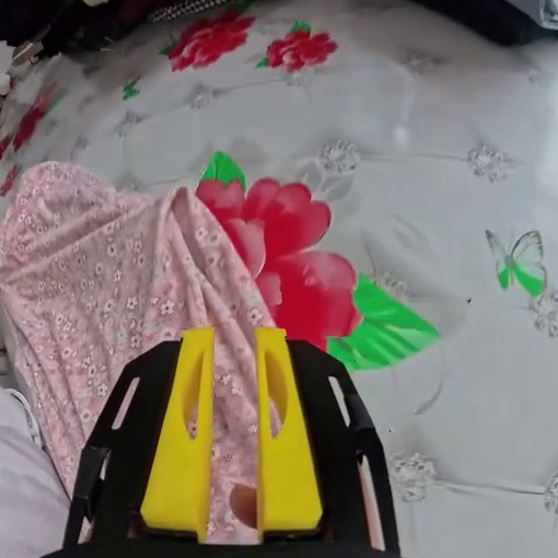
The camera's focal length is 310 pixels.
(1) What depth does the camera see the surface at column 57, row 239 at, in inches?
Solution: 12.0
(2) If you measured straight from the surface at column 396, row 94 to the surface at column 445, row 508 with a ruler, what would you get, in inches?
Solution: 14.0
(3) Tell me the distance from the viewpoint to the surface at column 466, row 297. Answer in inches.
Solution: 8.4
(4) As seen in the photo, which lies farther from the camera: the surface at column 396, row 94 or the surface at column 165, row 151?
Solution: surface at column 165, row 151
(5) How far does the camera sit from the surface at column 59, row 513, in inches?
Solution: 7.9
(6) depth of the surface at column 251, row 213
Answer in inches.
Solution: 11.1
